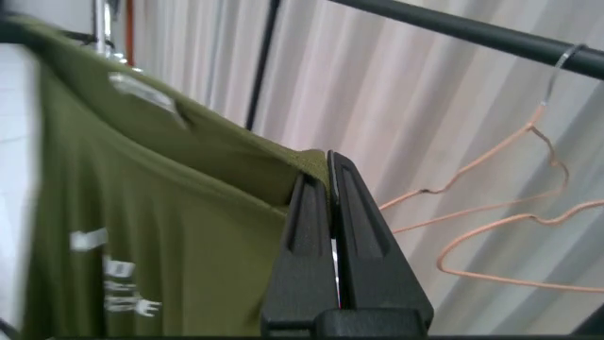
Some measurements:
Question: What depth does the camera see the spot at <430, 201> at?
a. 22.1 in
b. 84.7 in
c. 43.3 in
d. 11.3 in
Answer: c

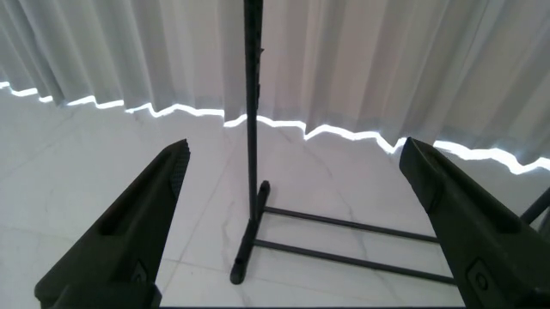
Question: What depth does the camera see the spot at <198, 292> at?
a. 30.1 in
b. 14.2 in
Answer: a

